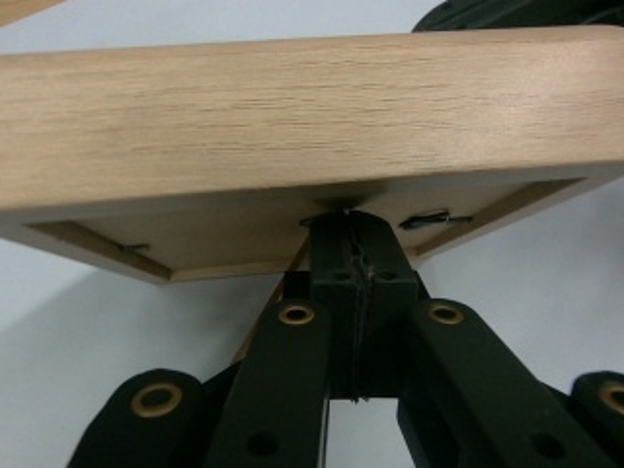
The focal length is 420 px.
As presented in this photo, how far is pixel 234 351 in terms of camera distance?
0.164 metres

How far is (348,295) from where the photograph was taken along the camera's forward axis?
0.244ft

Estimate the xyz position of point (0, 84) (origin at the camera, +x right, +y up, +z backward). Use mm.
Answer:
(-47, 23, -63)

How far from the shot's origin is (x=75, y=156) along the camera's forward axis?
0.069 meters

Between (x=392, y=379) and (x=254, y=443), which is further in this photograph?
(x=392, y=379)

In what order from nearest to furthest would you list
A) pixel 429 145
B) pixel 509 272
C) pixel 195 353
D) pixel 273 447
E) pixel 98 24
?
pixel 273 447 → pixel 429 145 → pixel 195 353 → pixel 509 272 → pixel 98 24

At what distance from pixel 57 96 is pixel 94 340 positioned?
128 millimetres

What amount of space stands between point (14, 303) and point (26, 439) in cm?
5.7

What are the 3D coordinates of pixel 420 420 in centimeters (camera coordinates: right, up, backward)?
(1.8, -3.2, -7.2)

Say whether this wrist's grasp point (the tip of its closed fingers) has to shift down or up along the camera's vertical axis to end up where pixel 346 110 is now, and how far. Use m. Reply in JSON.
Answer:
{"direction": "up", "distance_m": 0.022}

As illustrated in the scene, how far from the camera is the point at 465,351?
0.203 ft

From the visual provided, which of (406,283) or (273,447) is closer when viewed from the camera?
(273,447)

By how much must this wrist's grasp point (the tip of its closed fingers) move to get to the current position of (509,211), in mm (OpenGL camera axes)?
(50, 9, -15)

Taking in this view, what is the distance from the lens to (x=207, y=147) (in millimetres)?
65

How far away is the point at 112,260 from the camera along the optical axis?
0.123 metres

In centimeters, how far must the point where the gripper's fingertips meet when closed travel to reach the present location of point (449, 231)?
6.3

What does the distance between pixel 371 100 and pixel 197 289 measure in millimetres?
132

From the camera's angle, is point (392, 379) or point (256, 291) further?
point (256, 291)

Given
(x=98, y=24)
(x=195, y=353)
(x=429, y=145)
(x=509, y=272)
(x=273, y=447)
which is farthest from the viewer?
(x=98, y=24)

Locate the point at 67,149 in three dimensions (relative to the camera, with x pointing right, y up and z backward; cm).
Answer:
(-4.0, 1.4, -6.8)

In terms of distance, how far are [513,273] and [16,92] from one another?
0.612ft

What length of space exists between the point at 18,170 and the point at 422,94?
7.0 centimetres

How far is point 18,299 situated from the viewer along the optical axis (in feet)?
0.570

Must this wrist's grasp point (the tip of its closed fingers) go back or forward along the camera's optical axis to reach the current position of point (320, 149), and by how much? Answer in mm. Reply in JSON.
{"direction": "back", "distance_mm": 45}

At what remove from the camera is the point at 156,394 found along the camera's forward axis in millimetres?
59

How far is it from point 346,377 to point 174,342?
0.105 metres

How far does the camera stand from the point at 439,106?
2.78 inches
